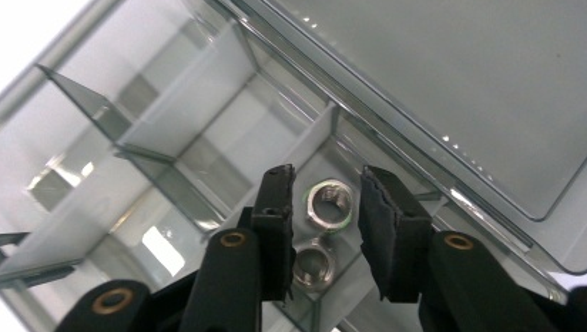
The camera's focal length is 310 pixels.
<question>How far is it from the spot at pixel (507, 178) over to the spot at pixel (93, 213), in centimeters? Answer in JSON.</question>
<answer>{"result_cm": 18}</answer>
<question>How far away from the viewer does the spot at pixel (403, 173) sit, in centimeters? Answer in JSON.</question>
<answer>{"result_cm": 14}</answer>
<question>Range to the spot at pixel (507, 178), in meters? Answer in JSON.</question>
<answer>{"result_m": 0.13}</answer>
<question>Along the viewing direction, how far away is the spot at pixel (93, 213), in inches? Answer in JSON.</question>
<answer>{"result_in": 5}</answer>
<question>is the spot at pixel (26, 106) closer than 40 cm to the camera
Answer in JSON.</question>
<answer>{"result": true}</answer>
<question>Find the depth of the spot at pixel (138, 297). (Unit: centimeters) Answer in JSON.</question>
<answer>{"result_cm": 5}</answer>
